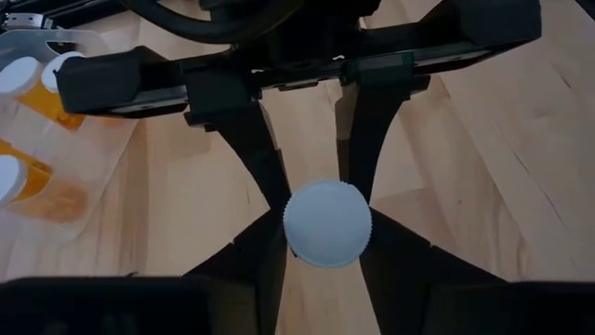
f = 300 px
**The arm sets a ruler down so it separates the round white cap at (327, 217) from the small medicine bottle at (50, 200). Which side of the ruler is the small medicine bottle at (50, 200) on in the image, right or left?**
left

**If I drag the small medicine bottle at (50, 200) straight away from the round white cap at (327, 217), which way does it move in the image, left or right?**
left

